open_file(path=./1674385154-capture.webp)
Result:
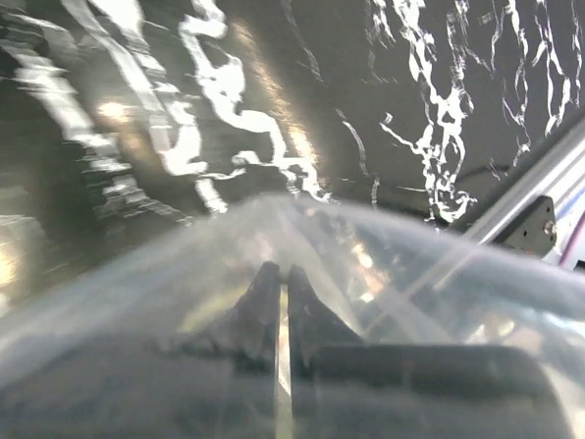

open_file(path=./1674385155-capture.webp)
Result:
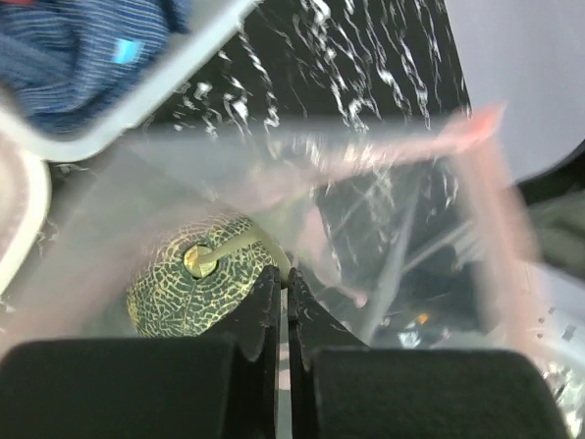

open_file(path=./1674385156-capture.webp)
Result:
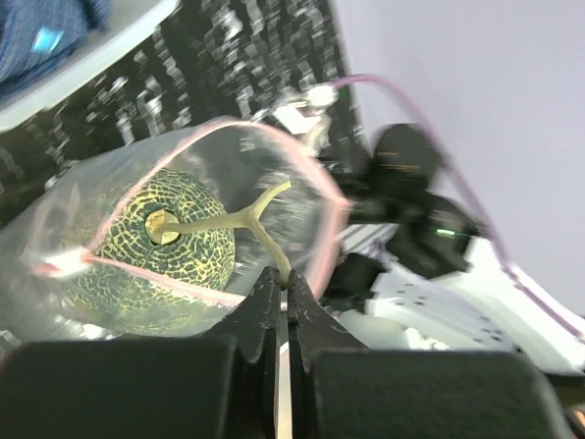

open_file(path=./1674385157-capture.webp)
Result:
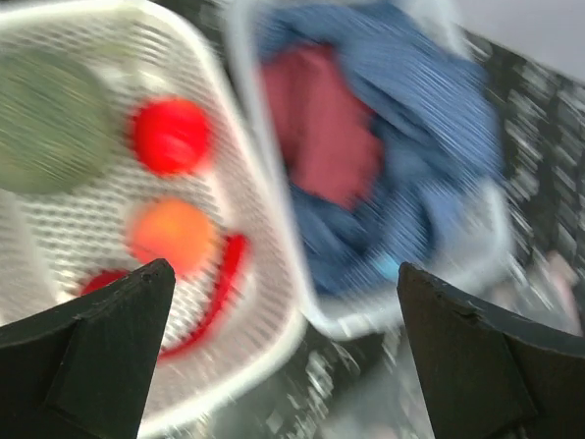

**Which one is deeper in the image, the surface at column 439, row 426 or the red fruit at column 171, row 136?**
red fruit at column 171, row 136

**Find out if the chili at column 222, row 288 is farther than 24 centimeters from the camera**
Yes

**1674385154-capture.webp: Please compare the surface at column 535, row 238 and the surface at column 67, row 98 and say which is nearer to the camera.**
surface at column 67, row 98

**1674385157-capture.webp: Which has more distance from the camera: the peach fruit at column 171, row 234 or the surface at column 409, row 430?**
surface at column 409, row 430

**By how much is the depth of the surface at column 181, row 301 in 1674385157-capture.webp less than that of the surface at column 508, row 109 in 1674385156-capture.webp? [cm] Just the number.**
23.9

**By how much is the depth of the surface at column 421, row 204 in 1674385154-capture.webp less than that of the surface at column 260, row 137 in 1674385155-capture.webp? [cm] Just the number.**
15.4

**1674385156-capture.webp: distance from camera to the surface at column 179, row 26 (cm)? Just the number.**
52.4

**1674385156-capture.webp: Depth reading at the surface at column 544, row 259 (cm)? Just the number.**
69.1

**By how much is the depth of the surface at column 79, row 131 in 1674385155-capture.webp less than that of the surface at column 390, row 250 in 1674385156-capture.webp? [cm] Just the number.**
10.7

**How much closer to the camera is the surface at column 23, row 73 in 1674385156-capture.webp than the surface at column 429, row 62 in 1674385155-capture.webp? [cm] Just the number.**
27.3

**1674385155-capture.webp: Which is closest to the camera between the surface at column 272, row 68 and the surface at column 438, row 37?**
surface at column 272, row 68

